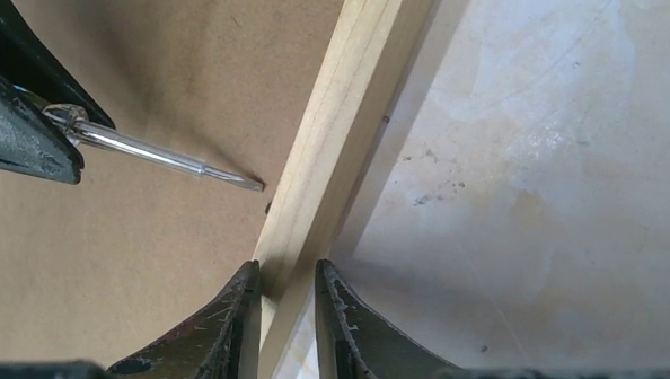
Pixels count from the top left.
[request] So how far away from us is the light-wood rail at (366, 76) in this picture?
[1] 0.375 m [2] 0.216 m [3] 0.124 m
[reply] 3
[request] which of the point at (266, 372) and the point at (302, 32) does the camera see from farther away
[1] the point at (302, 32) [2] the point at (266, 372)
[reply] 2
[request] For this image, determine the depth of the point at (45, 334).
[1] 0.251 m [2] 0.525 m
[reply] 1
[request] Please determine whether the point at (476, 162) is closer to the camera than the point at (38, 220).
[1] Yes [2] No
[reply] 1
[request] Give the depth of the point at (1, 32) relative to the camera.
[1] 0.088 m [2] 0.052 m [3] 0.251 m [4] 0.149 m
[reply] 4
[request] what depth is the point at (298, 26) at
[1] 0.210 m [2] 0.140 m [3] 0.062 m [4] 0.093 m
[reply] 2
[request] Now find how far the light-wood rail at (366, 76) is from the point at (298, 26).
[1] 0.030 m [2] 0.015 m
[reply] 1
